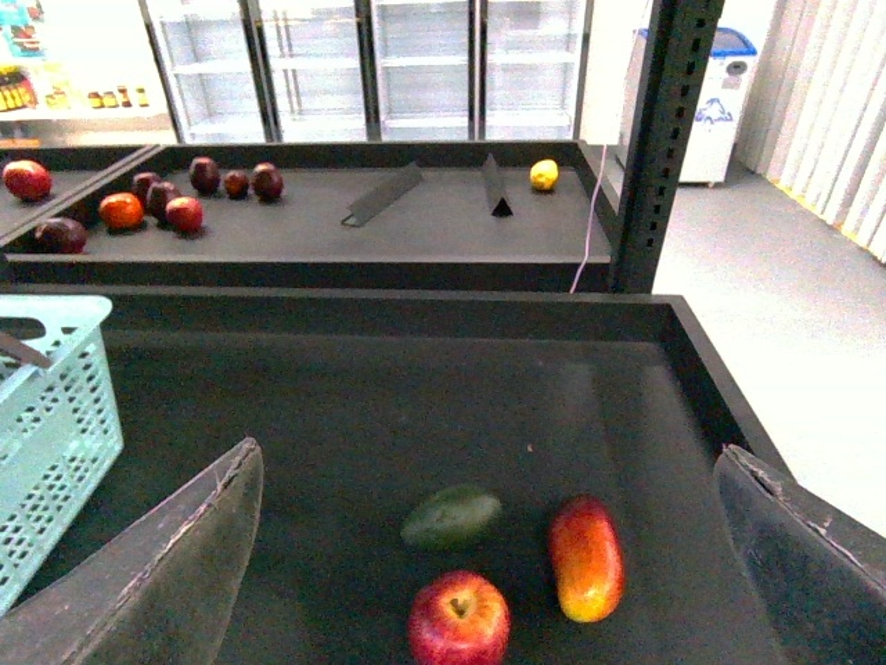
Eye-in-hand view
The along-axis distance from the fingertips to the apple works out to 18cm.
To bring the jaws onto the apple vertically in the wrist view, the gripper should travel 32cm down.
